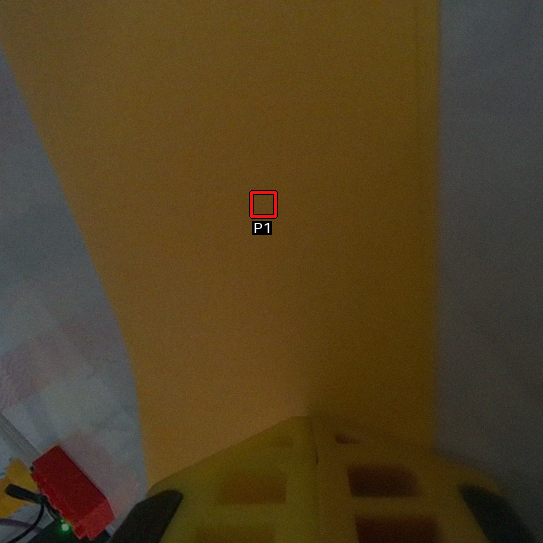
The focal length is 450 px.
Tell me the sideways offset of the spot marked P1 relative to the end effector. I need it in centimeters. Left: 0.9 centimeters
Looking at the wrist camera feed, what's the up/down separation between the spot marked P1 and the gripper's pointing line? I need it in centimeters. Up: 5.1 centimeters
